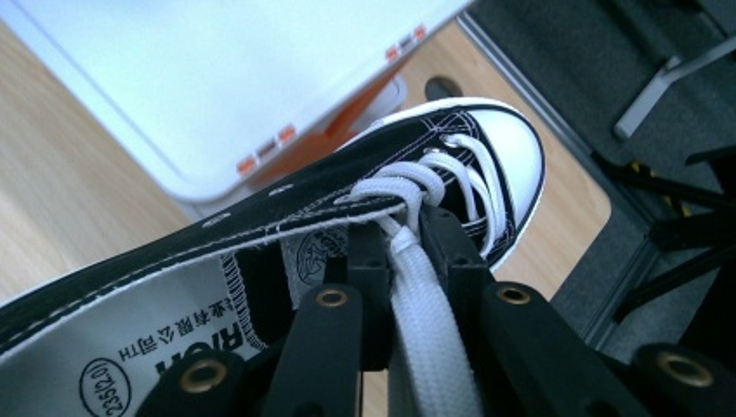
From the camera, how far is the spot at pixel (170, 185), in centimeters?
17.6 centimeters

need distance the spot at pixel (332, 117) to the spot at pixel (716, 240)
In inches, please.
58.4 inches

